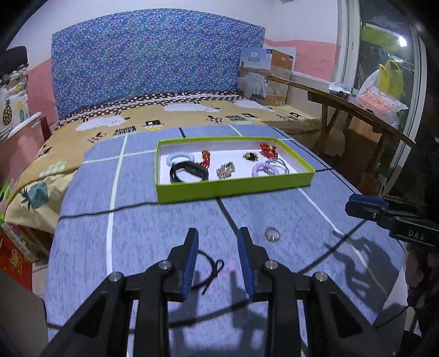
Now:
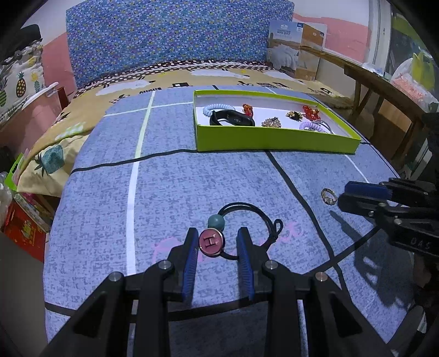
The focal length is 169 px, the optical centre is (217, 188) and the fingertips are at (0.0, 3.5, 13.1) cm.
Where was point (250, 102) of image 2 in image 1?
[209, 147]
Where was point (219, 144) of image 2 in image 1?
[176, 196]
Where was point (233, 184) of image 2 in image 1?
[185, 232]
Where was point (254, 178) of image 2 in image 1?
[203, 225]
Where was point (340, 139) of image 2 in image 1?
[291, 177]
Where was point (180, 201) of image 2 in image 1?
[145, 247]
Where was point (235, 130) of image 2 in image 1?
[188, 186]
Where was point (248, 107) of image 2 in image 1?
[206, 153]
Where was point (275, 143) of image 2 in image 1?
[225, 191]
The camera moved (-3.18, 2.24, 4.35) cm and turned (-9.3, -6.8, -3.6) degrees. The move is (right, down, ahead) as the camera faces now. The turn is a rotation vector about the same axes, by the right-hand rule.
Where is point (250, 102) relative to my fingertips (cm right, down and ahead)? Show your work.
Match in image 1: (209, 147)
Lens distortion: too large to triangulate
Depth ≈ 29.3 cm
Right of the camera ≈ 6.4 cm
Down from the camera ≈ -16.8 cm
Offset = (right, down, depth) - fingertips = (6.4, -16.8, 29.3) - (0.0, 3.5, 13.1) = (6.4, -20.3, 16.2) cm
Between the fingers? no
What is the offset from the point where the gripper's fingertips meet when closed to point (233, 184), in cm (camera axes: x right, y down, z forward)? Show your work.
Match in image 1: (185, 232)
Lens distortion: small
Corrected for the turn = (185, 232) rotated by (9.3, 6.8, 3.6) degrees = (204, 202)
Disparity in x = 204 - 233 = -29 px
Pixels from centre = 204 - 217 = -13 px
Depth = (focal length * move right - pixels from centre * move ahead) / disparity = (169 * (-3.18) - (-13) * 4.35) / (-29) = (-537.42 - (-56.55)) / (-29) = -480.87 / (-29) = 16.6 cm
Right of the camera = (x - centre x) * depth / focal length = (233 - 217) * 16.6 / 169 = 1.6 cm
Down from the camera = (y - centre y) * depth / focal length = (184 - 188) * 16.6 / 169 = -0.4 cm
Offset = (right, down, depth) - fingertips = (1.6, -0.4, 16.6) - (0.0, 3.5, 13.1) = (1.6, -3.9, 3.5) cm
Between the fingers? no
